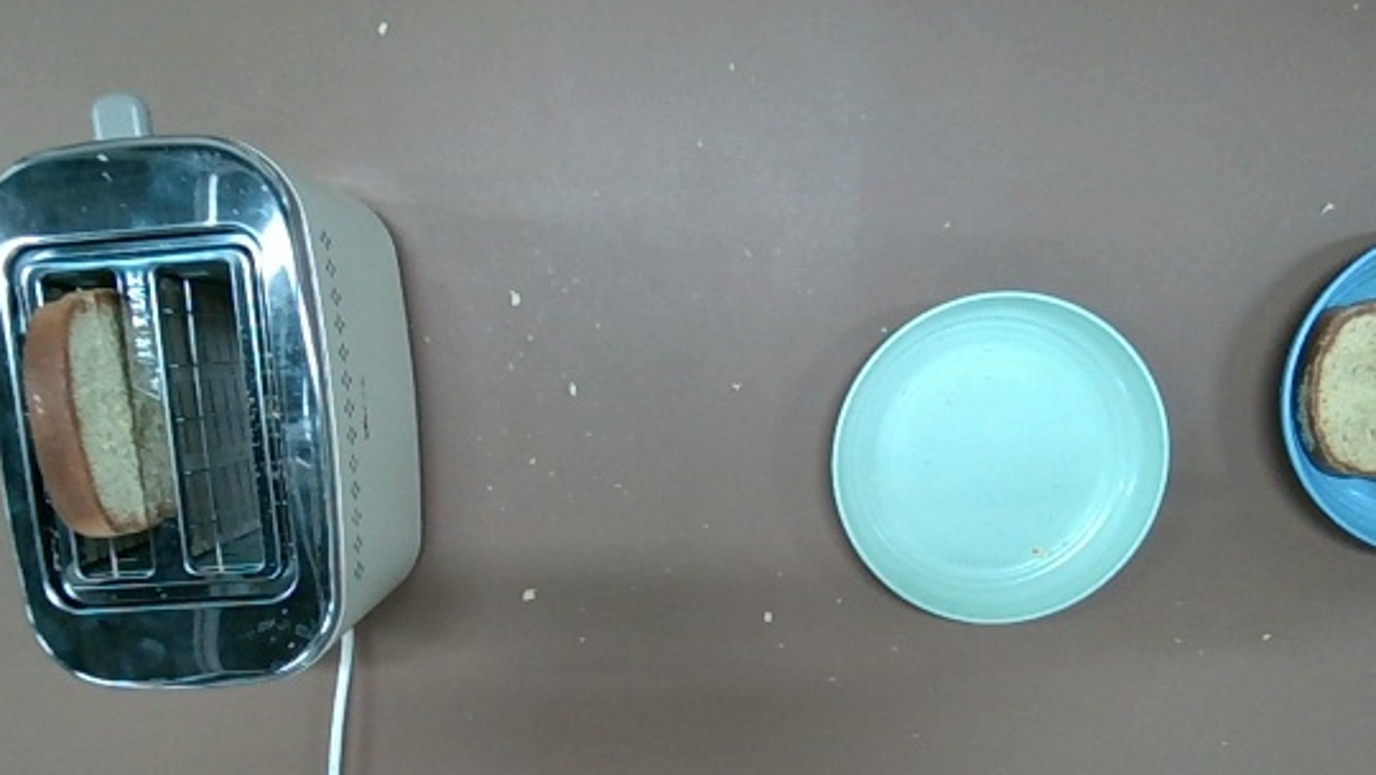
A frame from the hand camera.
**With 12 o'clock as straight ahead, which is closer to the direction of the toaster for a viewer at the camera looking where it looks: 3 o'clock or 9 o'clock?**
9 o'clock

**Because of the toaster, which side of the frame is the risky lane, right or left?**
left

